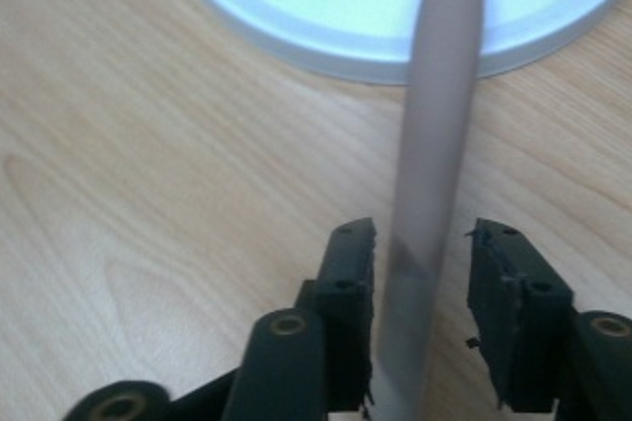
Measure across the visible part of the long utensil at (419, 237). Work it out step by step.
Actual size ≈ 1.5 cm
Edges: (392, 233), (445, 241)
Size in the image = √((445 - 392)² + (241 - 233)²) = 54 px
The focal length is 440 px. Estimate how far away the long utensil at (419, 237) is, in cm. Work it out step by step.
Depth = focal length · actual size / size in the image = 440 · 1.5 / 54 = 12.2 cm
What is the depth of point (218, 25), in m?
0.173
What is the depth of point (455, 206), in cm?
14.7
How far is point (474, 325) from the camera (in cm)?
13.4
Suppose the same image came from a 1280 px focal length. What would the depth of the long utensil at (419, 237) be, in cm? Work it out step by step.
Depth = focal length · actual size / size in the image = 1280 · 1.5 / 54 = 35.6 cm
